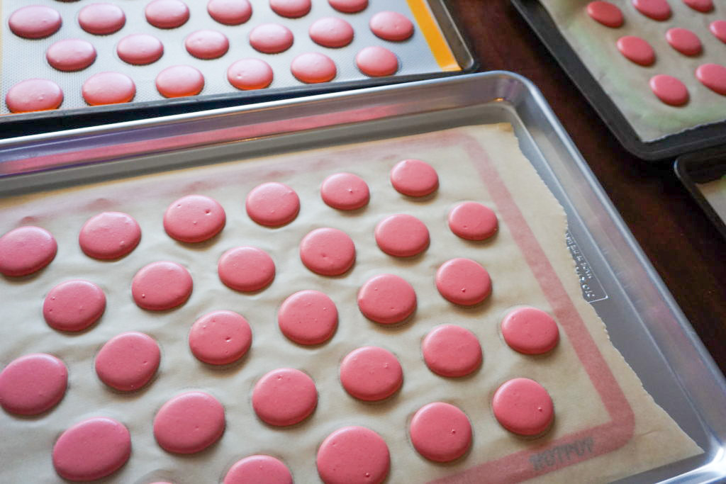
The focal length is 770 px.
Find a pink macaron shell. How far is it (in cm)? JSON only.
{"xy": [189, 423], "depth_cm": 39.7}
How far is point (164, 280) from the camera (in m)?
0.439
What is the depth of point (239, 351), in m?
0.423
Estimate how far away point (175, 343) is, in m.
0.425
